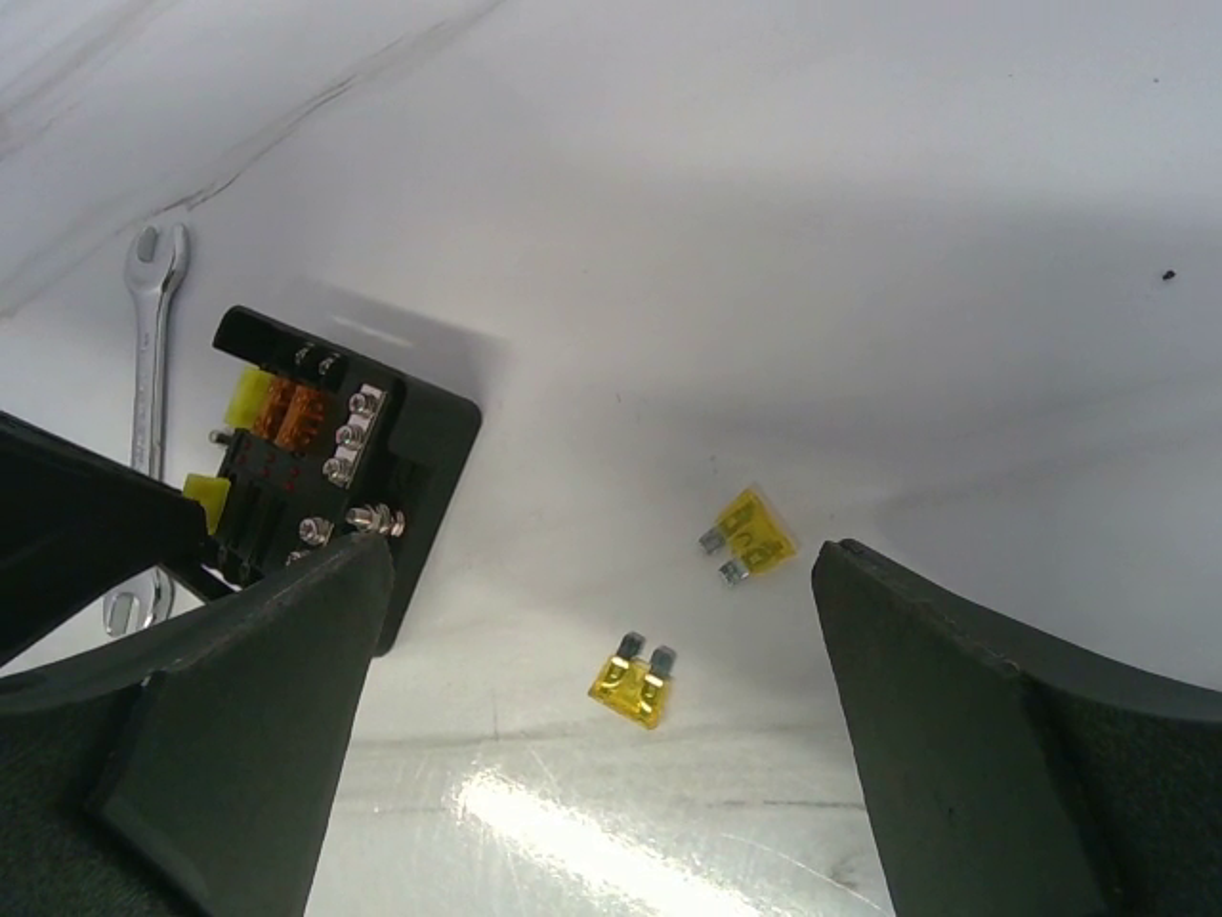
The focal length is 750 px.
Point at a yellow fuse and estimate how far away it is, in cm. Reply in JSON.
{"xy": [631, 686], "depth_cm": 18.9}
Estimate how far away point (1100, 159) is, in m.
0.163
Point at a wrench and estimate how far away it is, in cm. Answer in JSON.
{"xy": [138, 602], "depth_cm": 27.5}
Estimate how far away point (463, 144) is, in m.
0.248
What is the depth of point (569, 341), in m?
0.216
